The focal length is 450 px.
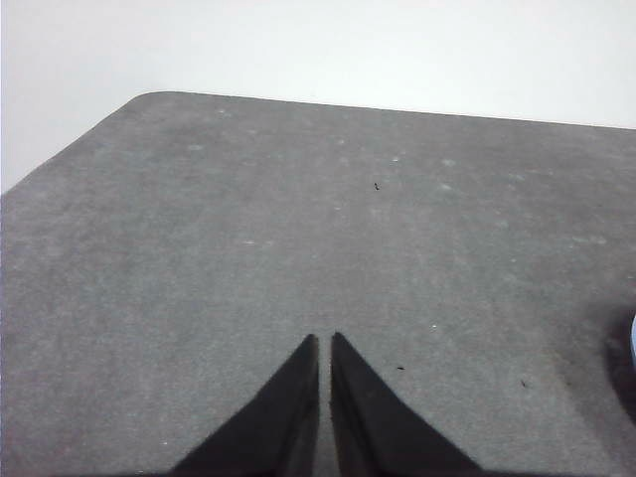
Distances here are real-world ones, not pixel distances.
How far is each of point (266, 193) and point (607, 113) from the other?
58.7 centimetres

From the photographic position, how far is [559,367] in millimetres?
283

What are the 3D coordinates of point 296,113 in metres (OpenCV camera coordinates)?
(-0.043, -0.185, 0.668)

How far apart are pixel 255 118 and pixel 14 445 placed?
50.4cm

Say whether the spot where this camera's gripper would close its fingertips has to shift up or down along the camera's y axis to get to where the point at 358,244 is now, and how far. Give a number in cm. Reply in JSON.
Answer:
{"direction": "up", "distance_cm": 2.5}

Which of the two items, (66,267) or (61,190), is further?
(61,190)

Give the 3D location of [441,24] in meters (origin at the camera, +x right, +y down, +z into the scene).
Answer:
(0.165, -0.305, 0.644)

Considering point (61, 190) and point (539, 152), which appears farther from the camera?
point (539, 152)

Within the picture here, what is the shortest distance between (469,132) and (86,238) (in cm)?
51.2

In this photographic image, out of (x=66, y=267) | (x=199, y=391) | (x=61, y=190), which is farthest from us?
(x=61, y=190)

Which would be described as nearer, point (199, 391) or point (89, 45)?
point (199, 391)

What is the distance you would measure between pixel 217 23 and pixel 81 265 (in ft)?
1.497

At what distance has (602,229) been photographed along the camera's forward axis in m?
0.437

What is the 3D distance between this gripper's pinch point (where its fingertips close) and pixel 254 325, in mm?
179

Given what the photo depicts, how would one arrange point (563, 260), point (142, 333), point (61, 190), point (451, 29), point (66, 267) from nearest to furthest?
1. point (142, 333)
2. point (66, 267)
3. point (563, 260)
4. point (61, 190)
5. point (451, 29)

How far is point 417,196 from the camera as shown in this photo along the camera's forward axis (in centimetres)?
46.8

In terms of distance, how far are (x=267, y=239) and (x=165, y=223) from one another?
0.296 ft

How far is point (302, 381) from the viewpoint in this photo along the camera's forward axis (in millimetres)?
94

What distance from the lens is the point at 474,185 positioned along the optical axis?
1.641 feet

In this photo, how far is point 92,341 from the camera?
27.2 centimetres

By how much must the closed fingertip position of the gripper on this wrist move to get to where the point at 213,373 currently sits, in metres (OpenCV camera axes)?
(-0.065, 0.047, 0.136)

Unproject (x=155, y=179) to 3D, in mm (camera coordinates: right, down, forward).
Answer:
(-171, -60, 455)

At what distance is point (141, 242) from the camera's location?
36.1 cm

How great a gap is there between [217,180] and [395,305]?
0.240m

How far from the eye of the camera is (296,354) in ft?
0.356

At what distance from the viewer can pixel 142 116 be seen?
611 millimetres

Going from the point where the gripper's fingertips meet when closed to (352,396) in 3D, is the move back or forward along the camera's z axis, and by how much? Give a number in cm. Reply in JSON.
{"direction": "back", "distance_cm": 3.6}
